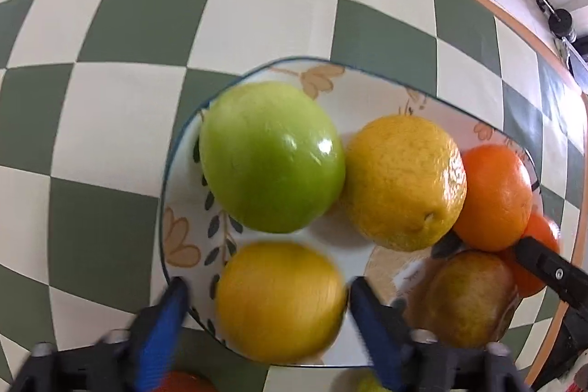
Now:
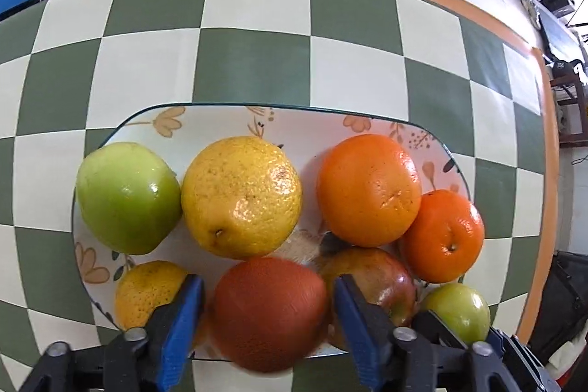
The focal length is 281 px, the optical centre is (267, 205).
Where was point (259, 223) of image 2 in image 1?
[453, 212]
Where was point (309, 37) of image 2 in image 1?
[436, 39]
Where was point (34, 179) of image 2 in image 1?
[95, 119]
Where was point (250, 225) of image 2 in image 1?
[450, 212]
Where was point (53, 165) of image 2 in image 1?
[128, 105]
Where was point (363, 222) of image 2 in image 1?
[497, 225]
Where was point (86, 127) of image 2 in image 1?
[188, 65]
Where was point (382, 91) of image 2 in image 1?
[487, 106]
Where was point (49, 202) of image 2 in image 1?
[114, 152]
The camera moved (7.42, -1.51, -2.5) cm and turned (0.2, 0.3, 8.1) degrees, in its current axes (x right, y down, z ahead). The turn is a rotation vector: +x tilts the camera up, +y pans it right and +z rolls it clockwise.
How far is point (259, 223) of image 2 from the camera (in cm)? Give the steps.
Same point in image 1: (453, 212)
Lens distortion: too large to triangulate
Depth: about 11.8 cm
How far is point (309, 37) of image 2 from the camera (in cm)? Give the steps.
Same point in image 1: (436, 39)
Lens distortion: too large to triangulate
Depth: about 17.8 cm
